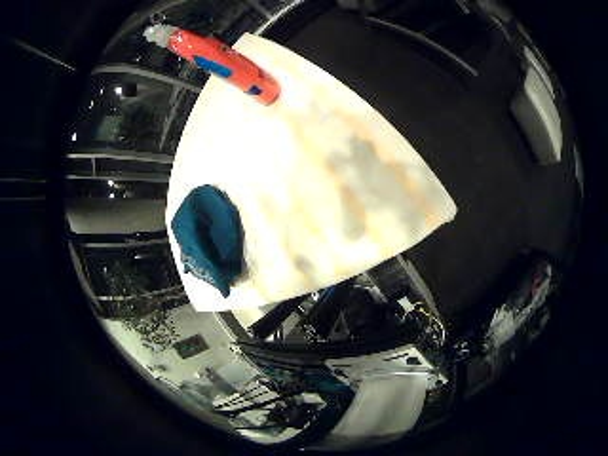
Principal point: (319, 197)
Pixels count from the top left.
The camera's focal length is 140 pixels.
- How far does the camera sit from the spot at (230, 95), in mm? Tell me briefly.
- 330 mm from the camera.
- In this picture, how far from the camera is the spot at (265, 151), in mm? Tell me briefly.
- Depth: 241 mm.
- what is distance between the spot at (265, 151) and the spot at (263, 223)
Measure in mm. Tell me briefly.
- 128 mm
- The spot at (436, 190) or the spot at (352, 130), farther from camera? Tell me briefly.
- The spot at (352, 130) is more distant.
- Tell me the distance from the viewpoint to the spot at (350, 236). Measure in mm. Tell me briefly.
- Looks like 171 mm.
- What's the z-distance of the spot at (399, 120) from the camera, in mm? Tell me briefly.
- I'd say 698 mm.
